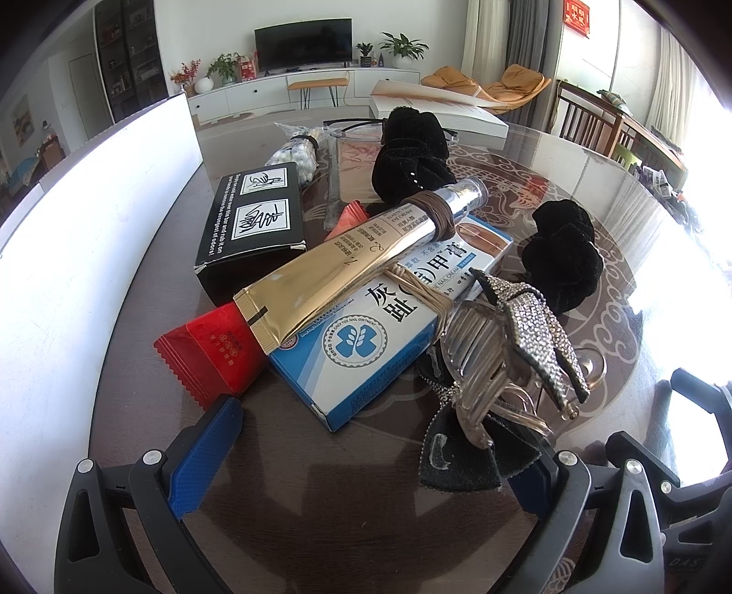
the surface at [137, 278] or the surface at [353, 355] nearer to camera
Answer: the surface at [353, 355]
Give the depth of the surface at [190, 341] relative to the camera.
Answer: 105 mm
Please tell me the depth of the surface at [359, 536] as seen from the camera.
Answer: 85 mm
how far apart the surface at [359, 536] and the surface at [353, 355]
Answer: 73 mm
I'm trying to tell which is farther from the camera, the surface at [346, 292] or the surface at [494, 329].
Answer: the surface at [346, 292]
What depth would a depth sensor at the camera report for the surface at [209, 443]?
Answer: 81 mm
